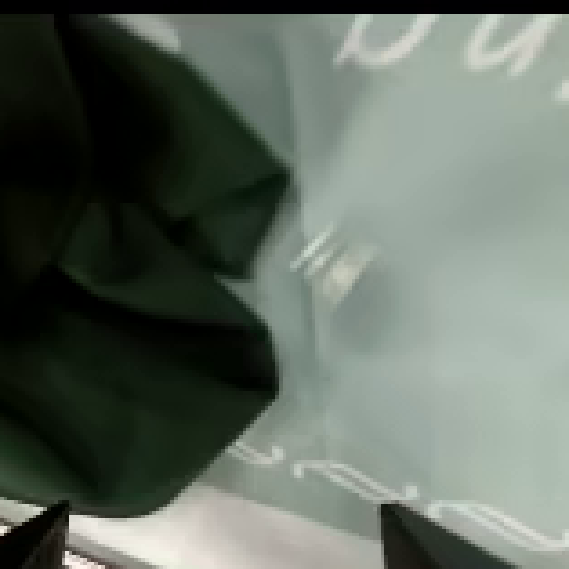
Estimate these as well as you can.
<question>between the surface at x=559, y=411 and the surface at x=320, y=567 which is further from camera
Return JSON.</question>
<answer>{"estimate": "surface at x=320, y=567"}</answer>
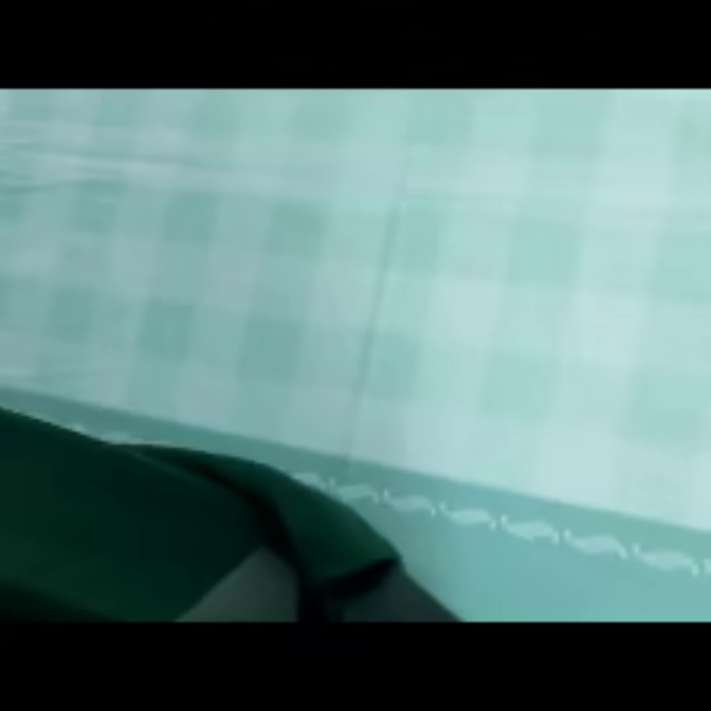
<question>between the surface at x=572, y=242 and the surface at x=153, y=426 which is further from camera
Return JSON.</question>
<answer>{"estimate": "surface at x=153, y=426"}</answer>
